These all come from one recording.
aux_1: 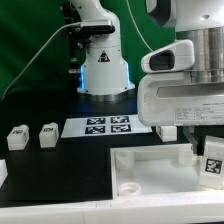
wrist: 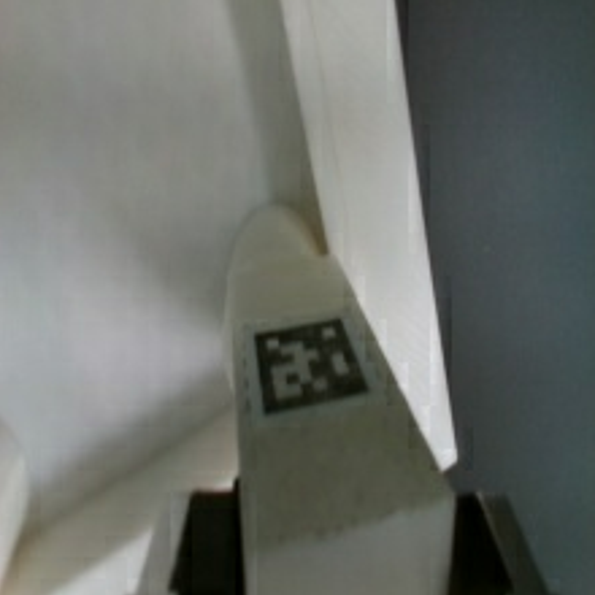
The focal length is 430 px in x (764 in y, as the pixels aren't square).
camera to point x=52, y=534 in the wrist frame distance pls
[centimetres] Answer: 15.3 cm
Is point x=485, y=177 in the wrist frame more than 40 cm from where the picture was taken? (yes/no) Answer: No
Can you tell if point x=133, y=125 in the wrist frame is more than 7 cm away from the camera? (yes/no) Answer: Yes
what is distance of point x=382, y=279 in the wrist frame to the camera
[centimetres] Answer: 12.0 cm
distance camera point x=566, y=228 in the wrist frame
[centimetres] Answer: 15.2 cm
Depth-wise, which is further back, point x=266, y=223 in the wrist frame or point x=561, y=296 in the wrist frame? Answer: Point x=561, y=296 in the wrist frame
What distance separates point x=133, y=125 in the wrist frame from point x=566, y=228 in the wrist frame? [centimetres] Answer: 14.9 cm
